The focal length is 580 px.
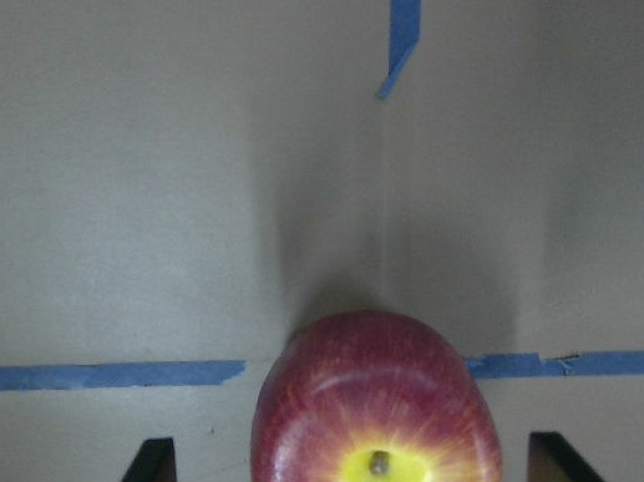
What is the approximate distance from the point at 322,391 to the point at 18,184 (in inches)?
4.21

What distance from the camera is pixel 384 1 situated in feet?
0.539

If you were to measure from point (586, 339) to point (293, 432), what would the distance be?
10.7cm

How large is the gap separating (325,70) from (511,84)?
0.183ft

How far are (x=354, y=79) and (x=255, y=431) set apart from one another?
10.4 centimetres

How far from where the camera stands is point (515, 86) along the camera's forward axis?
0.173 m

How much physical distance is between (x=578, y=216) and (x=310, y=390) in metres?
0.102

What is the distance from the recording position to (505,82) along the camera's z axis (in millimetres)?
172

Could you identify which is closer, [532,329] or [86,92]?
[86,92]

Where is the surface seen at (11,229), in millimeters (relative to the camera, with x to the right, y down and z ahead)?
(-93, -3, 170)

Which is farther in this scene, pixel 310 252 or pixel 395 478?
pixel 310 252

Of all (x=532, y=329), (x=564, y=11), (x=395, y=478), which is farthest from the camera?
(x=532, y=329)

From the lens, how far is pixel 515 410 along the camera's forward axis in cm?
19.7

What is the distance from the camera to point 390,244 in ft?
0.592

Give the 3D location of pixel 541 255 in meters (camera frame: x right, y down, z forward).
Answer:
(0.070, 0.005, 0.185)

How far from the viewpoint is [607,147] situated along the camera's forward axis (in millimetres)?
179

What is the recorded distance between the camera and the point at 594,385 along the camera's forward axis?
19.7 cm

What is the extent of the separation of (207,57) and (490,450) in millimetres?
132

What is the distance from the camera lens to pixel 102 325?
17.9 cm

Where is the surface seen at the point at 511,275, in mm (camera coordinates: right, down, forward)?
(61, 11, 186)

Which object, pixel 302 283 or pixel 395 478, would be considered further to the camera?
pixel 302 283

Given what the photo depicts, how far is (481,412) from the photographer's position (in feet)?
0.501

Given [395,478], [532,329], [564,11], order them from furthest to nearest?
[532,329], [564,11], [395,478]
